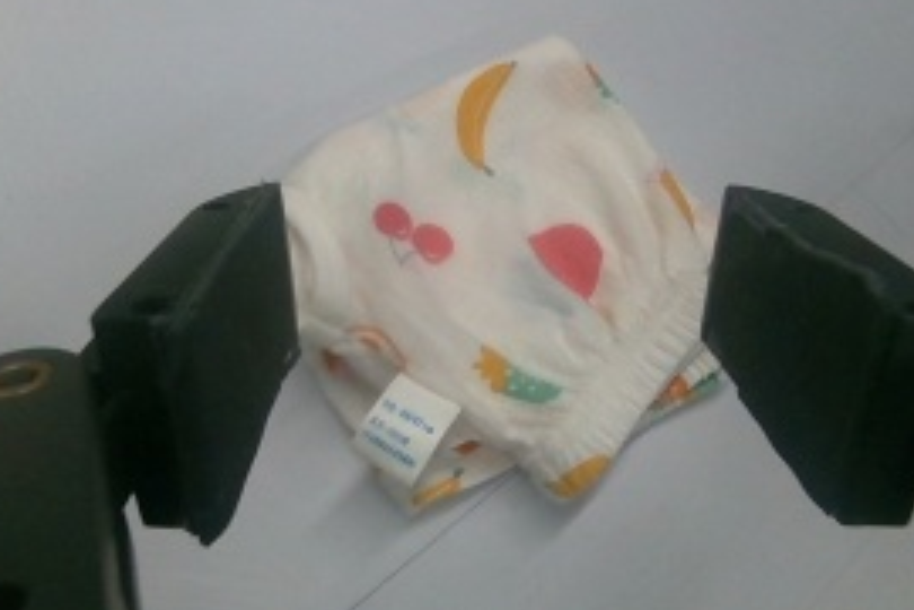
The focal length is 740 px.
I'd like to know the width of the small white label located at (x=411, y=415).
1.9 centimetres
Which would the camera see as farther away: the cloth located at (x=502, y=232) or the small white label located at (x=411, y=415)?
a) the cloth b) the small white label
a
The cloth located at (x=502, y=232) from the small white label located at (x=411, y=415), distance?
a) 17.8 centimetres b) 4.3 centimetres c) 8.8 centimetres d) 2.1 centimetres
c
